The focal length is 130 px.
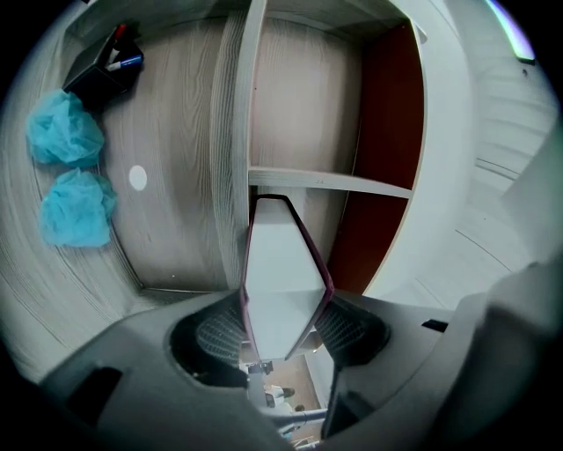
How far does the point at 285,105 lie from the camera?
173mm

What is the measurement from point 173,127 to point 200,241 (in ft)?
0.701

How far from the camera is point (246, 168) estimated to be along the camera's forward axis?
0.276 ft

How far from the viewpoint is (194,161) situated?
7.14 inches

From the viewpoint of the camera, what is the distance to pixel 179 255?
0.249 metres

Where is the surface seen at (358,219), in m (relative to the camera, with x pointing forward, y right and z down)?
(0.236, 0.148, -0.008)

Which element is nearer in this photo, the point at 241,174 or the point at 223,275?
the point at 241,174

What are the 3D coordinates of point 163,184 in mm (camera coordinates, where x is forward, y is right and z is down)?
(184, -210, -70)

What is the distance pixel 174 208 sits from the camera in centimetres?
20.7

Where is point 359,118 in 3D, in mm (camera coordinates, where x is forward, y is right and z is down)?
(200, 154, -210)

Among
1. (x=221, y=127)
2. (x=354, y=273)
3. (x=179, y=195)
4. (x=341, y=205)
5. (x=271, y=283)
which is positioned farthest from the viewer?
(x=341, y=205)

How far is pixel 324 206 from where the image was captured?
0.269 metres

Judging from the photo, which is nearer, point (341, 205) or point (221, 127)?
point (221, 127)

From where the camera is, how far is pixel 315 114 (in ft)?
0.614

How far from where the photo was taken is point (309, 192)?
250 millimetres

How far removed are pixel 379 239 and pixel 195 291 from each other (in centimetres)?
43.7

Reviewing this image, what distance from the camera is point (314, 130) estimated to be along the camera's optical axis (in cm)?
20.3

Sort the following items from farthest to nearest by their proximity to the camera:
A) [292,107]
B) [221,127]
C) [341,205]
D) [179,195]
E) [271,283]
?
[341,205]
[179,195]
[292,107]
[221,127]
[271,283]

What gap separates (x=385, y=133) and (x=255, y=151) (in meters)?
0.218

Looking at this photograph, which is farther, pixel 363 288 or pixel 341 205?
pixel 341 205

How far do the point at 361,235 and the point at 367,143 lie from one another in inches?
6.83

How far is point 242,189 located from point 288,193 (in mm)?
163

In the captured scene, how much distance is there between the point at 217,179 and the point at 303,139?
158mm
